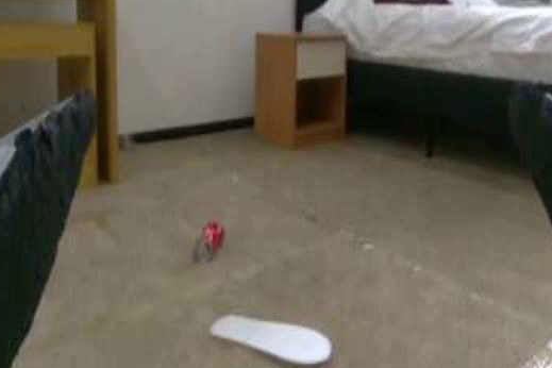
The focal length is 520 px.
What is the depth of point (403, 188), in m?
2.089
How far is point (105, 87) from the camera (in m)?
2.042
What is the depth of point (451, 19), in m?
2.478
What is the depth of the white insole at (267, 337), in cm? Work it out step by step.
Real size ≈ 26.2 cm
Endpoints: (214, 324), (329, 353)
Size in the image = √((329 - 214)² + (353 - 324)²) = 119 px
Depth = focal length · real size / size in the image = 520 · 26.2 / 119 = 114.5 cm
